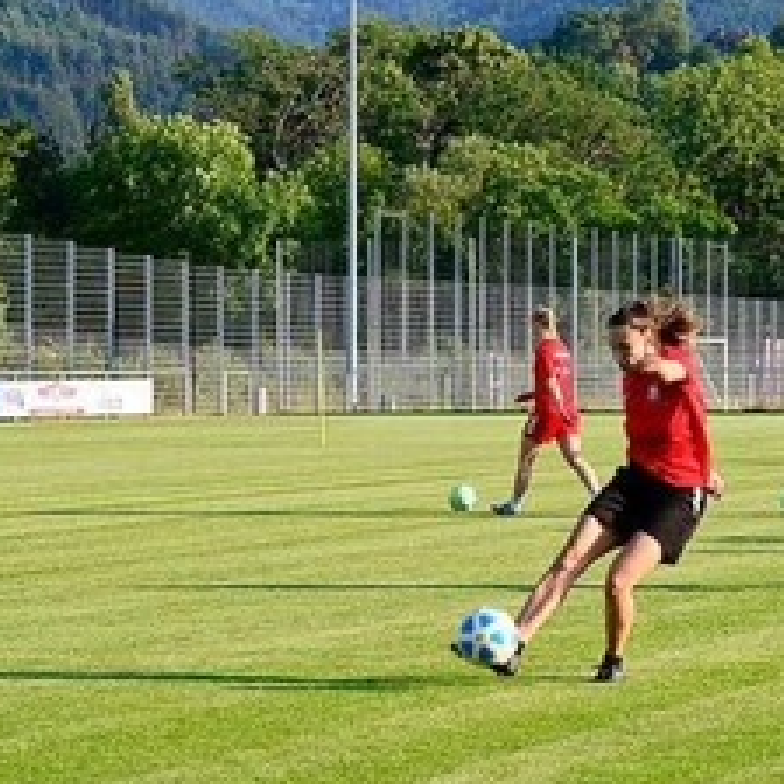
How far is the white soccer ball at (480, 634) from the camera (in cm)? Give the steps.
Edges: (450, 640), (519, 640)
Actual size ≈ 31.7 cm
Size in pixels = 519 - 450 = 69 px
Focal length ≈ 3410 px
Depth = focal length * actual size / size in pixels = 3410 * 31.7 / 69 = 1566.6 cm
